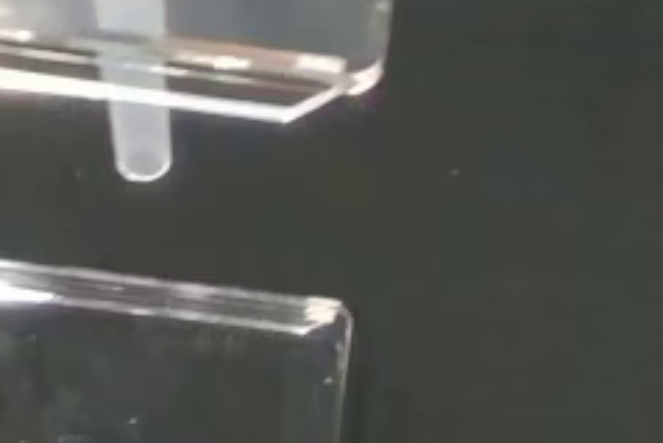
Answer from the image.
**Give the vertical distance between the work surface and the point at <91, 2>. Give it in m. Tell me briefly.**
Its height is 0.185 m.

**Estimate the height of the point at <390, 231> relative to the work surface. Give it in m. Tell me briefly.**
Its height is 0.000 m.

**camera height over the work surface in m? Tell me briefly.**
It's 0.357 m up.

